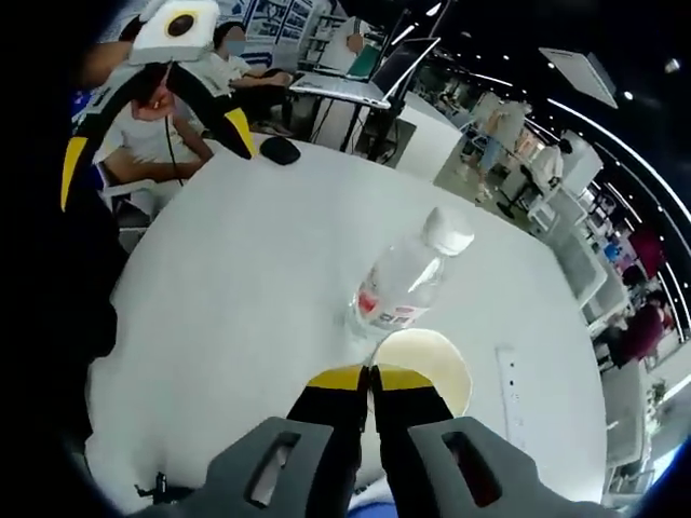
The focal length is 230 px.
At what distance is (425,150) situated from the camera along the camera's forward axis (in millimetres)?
1784

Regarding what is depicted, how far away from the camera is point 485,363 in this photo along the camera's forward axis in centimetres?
29.8

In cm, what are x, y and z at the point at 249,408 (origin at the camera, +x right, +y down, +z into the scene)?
(-11.2, 14.1, 16.9)

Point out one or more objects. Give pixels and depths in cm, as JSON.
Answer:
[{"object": "bottle", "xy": [405, 283], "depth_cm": 16.6}, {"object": "white power strip", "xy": [507, 389], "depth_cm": 27.9}, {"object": "cup", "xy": [432, 362], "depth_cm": 13.8}, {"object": "black mouse", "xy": [281, 149], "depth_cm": 41.5}, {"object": "table", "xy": [232, 248], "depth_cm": 26.7}]

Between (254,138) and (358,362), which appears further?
(254,138)

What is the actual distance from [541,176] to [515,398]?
3.558 m

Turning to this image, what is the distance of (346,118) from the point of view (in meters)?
1.499

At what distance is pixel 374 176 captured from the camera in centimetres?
50.5

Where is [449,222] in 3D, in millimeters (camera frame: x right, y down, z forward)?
(53, -26, 134)

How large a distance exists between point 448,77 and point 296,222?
564.7 centimetres

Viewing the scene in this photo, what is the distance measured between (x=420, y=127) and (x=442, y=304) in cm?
179.1

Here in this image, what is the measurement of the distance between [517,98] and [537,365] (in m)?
6.171

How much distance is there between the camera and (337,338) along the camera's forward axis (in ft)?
0.824

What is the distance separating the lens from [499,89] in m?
3.512

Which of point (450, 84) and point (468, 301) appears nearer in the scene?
point (468, 301)

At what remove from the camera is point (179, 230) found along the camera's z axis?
0.808 ft

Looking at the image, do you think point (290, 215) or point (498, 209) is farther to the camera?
point (498, 209)

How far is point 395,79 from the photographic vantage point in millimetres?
460
